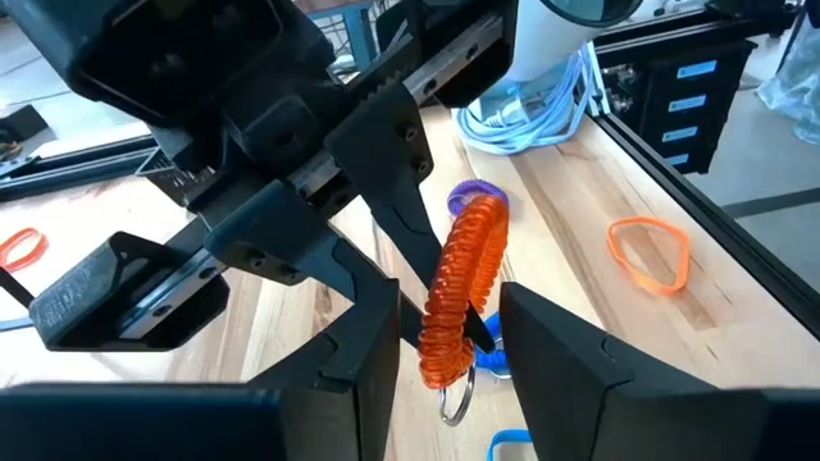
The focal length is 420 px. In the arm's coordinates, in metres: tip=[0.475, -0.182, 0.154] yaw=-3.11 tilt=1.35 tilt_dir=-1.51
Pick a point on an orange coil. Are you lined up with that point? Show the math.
Orange coil: at (477, 241)
Where the gripper would land, going straight down: (451, 305)
Error right in the picture: about 0.008 m
Error up in the picture: about 0.008 m
Picture right, in the arm's axes = (cos(yaw), sin(yaw)) = (cos(-3.11), sin(-3.11)) = (-1.000, -0.032)
Picture up, in the arm's axes = (-sin(yaw), cos(yaw)) = (0.032, -1.000)
Move = error right * picture right + error up * picture up = 0.008 * (-1.000, -0.032) + 0.008 * (0.032, -1.000) = (-0.008, -0.008) m
New position = tip + move = (0.475, -0.182) + (-0.008, -0.008) = (0.467, -0.190) m
Distance to move = sqrt((-0.008)^2 + (-0.008)^2) = 0.011 m
Lined up (within 0.02 m)? 0.011 < 0.02, so yes
